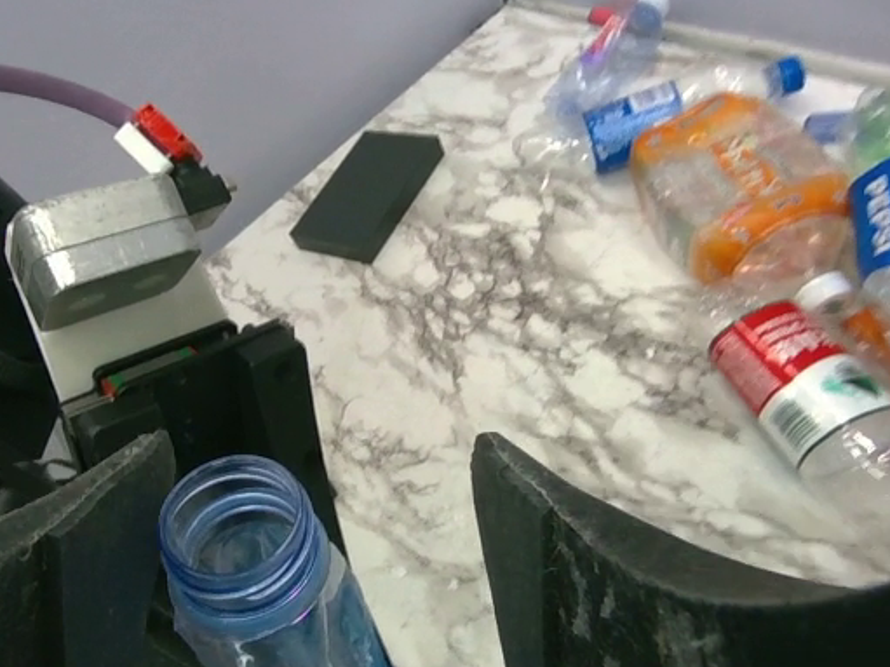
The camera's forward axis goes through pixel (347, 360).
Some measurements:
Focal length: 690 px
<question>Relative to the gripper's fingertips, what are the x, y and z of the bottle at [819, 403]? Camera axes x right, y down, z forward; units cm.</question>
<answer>(27.1, 0.5, 22.9)</answer>
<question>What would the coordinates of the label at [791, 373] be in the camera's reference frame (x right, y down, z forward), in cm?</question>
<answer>(26.0, 0.8, 39.5)</answer>
